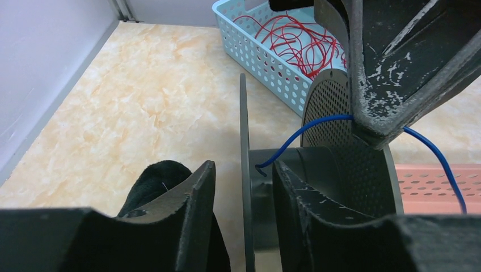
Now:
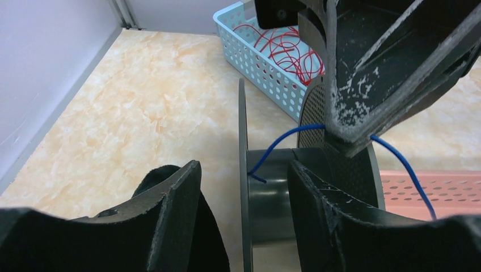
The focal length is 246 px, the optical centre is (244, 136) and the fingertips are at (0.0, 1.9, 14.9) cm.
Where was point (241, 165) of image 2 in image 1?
[242, 160]
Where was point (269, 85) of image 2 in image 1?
[270, 77]
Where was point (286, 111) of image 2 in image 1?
[288, 104]
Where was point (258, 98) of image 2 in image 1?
[259, 92]
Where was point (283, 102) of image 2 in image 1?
[285, 95]
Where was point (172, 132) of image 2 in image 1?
[171, 126]
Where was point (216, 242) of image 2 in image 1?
[218, 239]
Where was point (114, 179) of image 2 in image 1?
[112, 175]
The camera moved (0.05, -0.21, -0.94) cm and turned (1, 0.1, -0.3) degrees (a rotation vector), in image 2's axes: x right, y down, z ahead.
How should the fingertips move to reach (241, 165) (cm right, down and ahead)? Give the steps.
In image 1: (242, 160)
Lens distortion: small
With the camera's turn undone = (242, 160) rotated by (-1, -0.1, 0.3) degrees = (241, 164)
Shift in y = 164 - 165 = -1 px, too small to triangulate
Depth ~ 14.7 cm
Right of the camera = (x - centre x) * depth / focal length = (241 - 244) * 14.7 / 246 = -0.2 cm
Down from the camera = (y - centre y) * depth / focal length = (165 - 136) * 14.7 / 246 = 1.7 cm
Offset = (right, down, depth) - fingertips = (-0.2, 1.7, 14.7) - (0.0, 1.9, 14.9) = (-0.2, -0.2, -0.2) cm
Is that point where the fingertips would close? yes
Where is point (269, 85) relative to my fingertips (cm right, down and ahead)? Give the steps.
In image 1: (270, 77)
Lens distortion: small
With the camera's turn undone = (270, 77) rotated by (-1, -0.1, 0.3) degrees = (270, 82)
Shift in y = 82 - 85 = -3 px, too small to triangulate
Depth ~ 37.3 cm
Right of the camera = (x - centre x) * depth / focal length = (269 - 244) * 37.3 / 246 = 3.8 cm
Down from the camera = (y - centre y) * depth / focal length = (85 - 136) * 37.3 / 246 = -7.7 cm
Offset = (right, down, depth) - fingertips = (3.8, -7.7, 37.3) - (0.0, 1.9, 14.9) = (3.8, -9.6, 22.4) cm
Is that point where the fingertips would close? no
